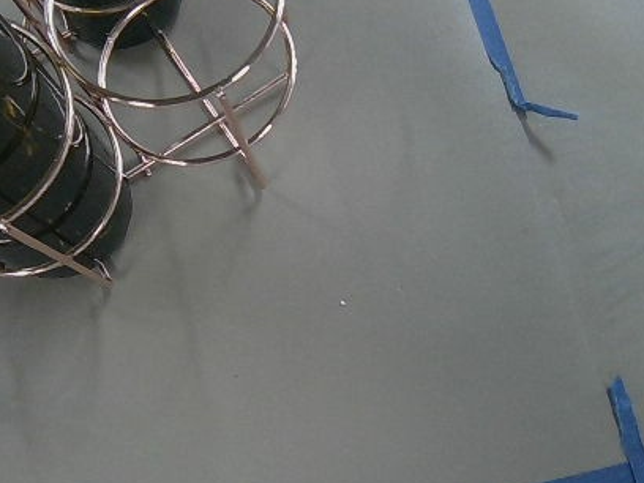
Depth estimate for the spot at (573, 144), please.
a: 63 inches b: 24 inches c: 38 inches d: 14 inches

d: 14 inches

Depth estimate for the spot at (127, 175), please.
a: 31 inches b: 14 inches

b: 14 inches

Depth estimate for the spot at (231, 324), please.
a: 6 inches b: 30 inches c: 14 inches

c: 14 inches

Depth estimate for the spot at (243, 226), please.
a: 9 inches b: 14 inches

b: 14 inches

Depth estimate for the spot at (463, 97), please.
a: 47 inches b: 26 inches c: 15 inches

c: 15 inches

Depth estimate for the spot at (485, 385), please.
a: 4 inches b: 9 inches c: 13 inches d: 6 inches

c: 13 inches

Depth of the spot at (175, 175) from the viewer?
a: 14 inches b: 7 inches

a: 14 inches

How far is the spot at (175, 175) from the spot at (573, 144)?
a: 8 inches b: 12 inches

a: 8 inches

